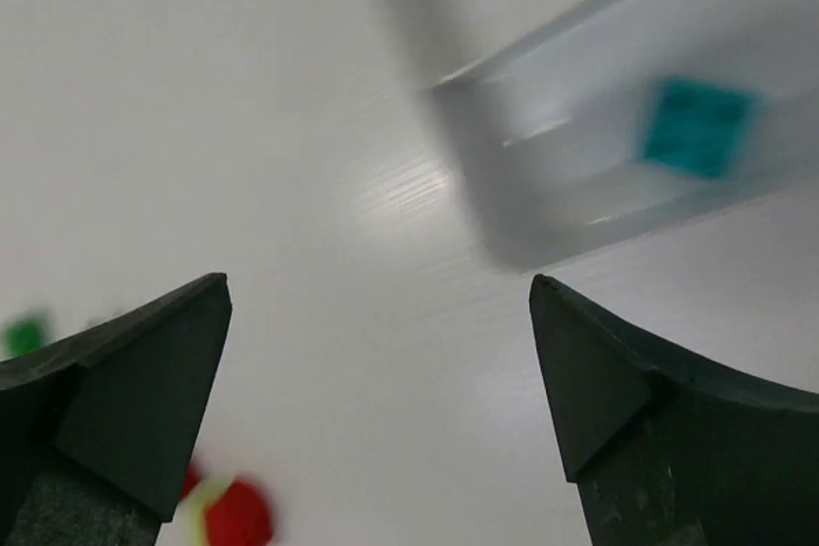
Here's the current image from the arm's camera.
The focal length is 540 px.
**Please estimate how far the cyan-blue lego located at 698,126 lies ahead of the gripper tips along its pointing axis.**
about 0.079 meters

**how much do we shift the wrist sideways to center the fingers on the cyan-blue lego located at 698,126**
0.121 meters to the right

